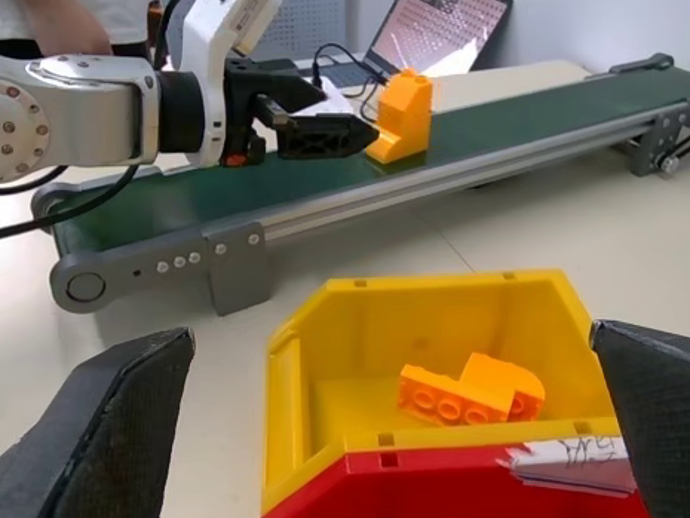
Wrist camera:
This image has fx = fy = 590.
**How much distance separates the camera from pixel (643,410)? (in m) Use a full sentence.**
By my estimate, pixel (643,410) is 0.087 metres from the camera.

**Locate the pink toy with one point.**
I'd need a view that shows the pink toy, and this one doesn't.

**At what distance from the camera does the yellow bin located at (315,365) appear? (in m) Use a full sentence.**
The depth at the yellow bin located at (315,365) is 0.375 metres.

